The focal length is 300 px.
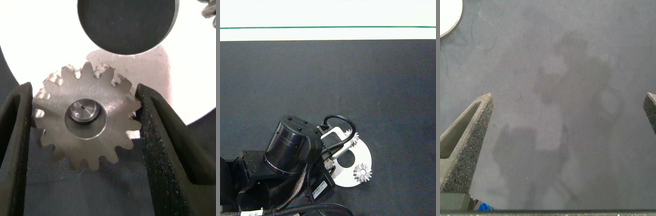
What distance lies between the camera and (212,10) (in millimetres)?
150

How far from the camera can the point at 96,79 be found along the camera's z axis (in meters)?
0.110

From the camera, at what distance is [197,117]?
0.167 m

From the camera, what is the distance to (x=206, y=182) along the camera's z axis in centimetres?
8.7

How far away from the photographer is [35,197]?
0.168 metres

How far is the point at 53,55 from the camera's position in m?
0.154

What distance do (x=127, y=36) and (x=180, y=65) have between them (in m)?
0.032

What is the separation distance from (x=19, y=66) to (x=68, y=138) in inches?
2.53

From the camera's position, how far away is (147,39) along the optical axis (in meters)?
0.163

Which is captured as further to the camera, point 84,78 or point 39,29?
point 39,29

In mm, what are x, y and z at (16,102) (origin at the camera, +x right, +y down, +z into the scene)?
(-34, -2, 105)

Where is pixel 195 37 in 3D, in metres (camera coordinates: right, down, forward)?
(0.044, -0.036, 0.162)

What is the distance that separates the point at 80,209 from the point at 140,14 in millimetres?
114

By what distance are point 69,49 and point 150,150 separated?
0.074 m

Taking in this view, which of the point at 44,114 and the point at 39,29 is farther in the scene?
the point at 39,29

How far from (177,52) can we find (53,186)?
0.100m

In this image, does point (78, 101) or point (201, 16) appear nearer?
point (78, 101)

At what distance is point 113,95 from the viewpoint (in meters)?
0.112

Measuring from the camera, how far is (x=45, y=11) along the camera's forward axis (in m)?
0.151

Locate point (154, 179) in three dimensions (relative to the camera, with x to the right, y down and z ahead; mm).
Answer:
(15, 24, 104)
